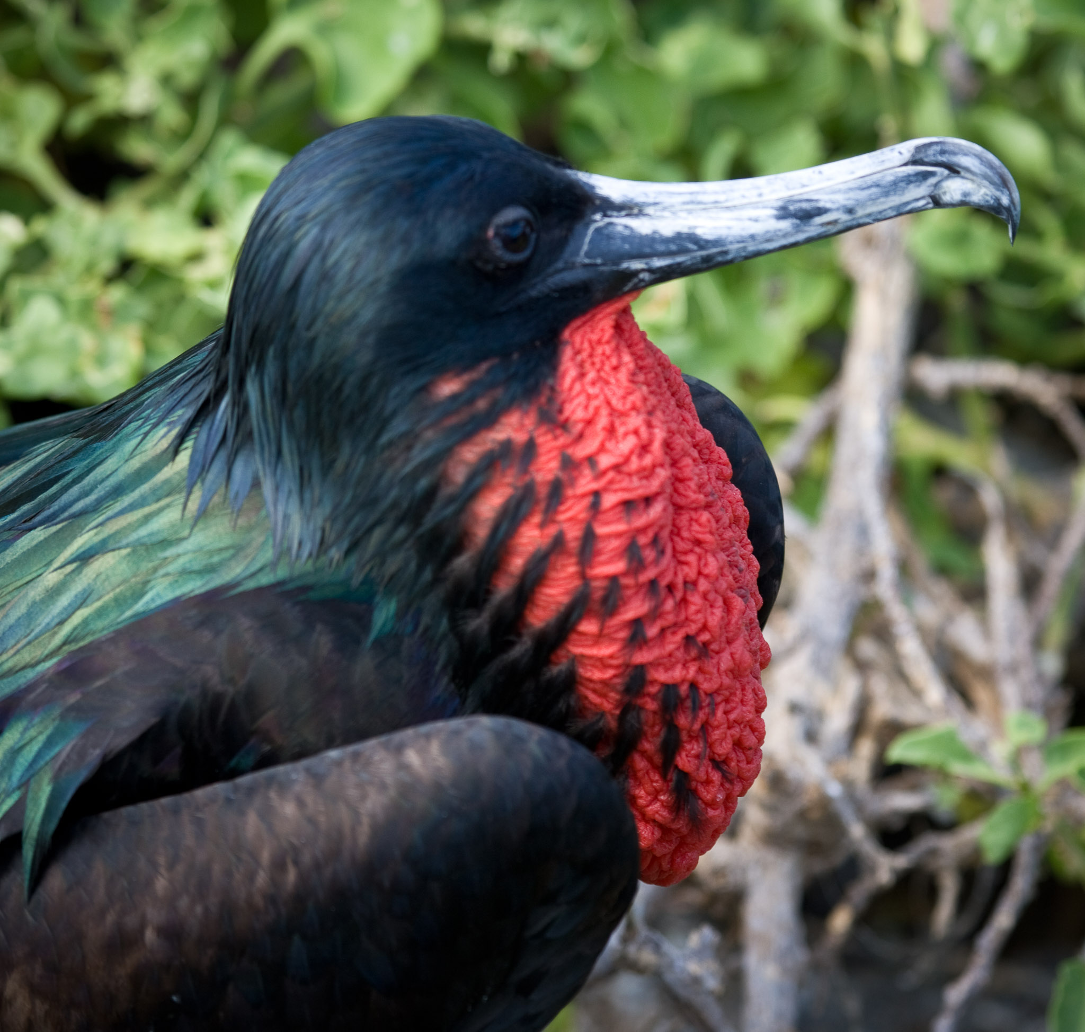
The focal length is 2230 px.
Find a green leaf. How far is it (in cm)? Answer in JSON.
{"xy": [941, 753], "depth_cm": 64.1}
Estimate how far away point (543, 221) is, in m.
0.484
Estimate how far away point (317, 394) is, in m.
0.477
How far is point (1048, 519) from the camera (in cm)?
92.7
